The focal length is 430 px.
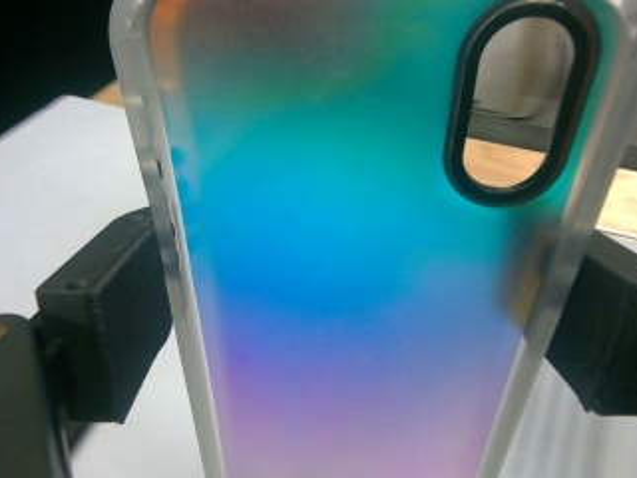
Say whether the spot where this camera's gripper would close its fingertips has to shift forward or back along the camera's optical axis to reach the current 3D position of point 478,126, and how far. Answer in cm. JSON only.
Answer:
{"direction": "forward", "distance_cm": 134.0}

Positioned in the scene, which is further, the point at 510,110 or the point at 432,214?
the point at 510,110

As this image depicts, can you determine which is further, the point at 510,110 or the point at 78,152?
the point at 510,110

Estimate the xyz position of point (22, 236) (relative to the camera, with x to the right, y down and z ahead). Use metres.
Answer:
(-0.276, -0.003, 0.394)

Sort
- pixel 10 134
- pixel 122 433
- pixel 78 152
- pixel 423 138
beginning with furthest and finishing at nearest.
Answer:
pixel 10 134 → pixel 78 152 → pixel 122 433 → pixel 423 138

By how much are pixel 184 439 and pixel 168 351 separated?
0.063 metres

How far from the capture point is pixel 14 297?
0.345 metres

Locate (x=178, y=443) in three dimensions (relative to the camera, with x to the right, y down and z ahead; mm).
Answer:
(-83, 121, 253)

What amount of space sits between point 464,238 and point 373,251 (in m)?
0.016

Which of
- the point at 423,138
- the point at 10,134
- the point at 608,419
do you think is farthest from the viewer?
the point at 10,134

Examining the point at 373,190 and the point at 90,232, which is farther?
the point at 90,232

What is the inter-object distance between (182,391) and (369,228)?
243mm

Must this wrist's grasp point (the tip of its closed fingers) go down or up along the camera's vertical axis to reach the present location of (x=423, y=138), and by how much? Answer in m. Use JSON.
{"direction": "up", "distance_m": 0.022}

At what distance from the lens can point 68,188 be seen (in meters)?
0.435

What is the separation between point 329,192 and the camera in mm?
71

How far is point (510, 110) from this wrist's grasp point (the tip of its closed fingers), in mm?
1579

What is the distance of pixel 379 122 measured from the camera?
0.214 ft

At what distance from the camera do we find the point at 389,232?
7.4 centimetres

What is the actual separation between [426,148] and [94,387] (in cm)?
6.6

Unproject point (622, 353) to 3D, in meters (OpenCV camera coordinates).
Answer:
(0.050, 0.019, 0.073)

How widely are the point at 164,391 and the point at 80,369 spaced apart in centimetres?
22.9

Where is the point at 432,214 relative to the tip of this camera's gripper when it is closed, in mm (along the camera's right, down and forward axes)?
(13, -11, -40)

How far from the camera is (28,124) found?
53.6 cm

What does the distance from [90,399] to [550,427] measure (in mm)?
238

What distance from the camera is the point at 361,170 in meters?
0.069

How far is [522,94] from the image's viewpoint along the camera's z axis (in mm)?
1456

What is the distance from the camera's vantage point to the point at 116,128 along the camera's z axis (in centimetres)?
49.8
